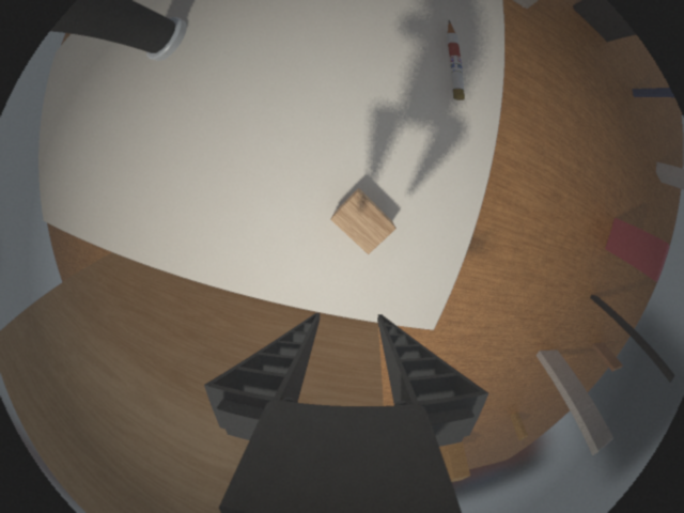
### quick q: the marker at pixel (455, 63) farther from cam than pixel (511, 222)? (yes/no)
no

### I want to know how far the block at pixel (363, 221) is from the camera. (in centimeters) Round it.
27cm

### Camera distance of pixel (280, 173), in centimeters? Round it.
29cm

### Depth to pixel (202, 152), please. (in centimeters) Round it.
28cm

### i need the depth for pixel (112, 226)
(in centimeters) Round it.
34cm

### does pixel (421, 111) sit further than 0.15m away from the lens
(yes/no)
yes

